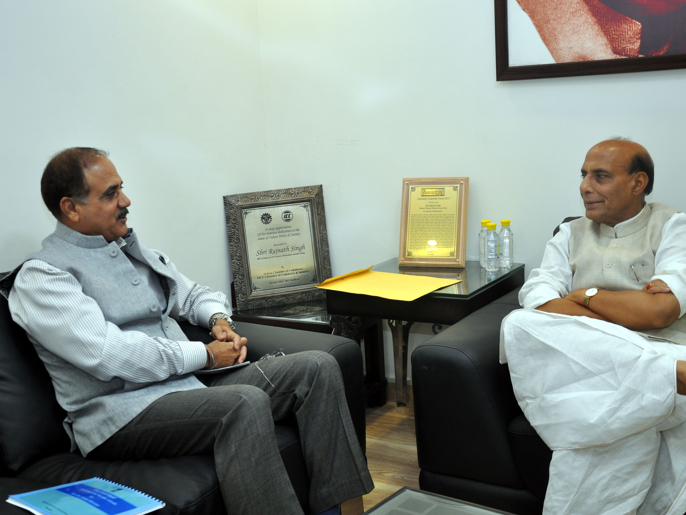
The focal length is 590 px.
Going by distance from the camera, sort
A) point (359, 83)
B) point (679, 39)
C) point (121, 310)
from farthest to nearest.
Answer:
1. point (359, 83)
2. point (679, 39)
3. point (121, 310)

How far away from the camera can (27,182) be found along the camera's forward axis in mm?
1896

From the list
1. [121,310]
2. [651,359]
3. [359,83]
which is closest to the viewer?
[651,359]

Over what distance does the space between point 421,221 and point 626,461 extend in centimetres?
134

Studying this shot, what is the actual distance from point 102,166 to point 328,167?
132cm

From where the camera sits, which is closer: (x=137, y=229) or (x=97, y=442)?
(x=97, y=442)

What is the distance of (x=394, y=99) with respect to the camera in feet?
8.67

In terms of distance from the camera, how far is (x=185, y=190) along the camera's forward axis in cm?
250

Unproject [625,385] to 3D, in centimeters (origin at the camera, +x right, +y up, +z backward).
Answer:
(68, -31, -142)

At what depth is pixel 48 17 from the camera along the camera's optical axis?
1.94m

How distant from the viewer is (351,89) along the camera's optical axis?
2.73m

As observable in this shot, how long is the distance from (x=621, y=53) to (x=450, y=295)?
1099 mm

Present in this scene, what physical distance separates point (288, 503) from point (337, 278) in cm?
104

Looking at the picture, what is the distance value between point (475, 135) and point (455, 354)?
118 centimetres

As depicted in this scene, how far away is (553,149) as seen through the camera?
2.35 m

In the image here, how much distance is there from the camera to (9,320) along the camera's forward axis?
161 centimetres

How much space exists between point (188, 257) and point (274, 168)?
73 centimetres

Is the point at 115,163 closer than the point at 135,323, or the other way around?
the point at 135,323

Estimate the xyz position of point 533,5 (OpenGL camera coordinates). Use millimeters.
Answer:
(736, 976, -2280)

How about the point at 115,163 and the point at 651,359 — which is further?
the point at 115,163

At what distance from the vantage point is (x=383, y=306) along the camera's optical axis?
215cm

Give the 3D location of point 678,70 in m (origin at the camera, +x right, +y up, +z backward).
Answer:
(1.19, 0.66, -2.09)

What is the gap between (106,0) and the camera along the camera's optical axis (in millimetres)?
2144
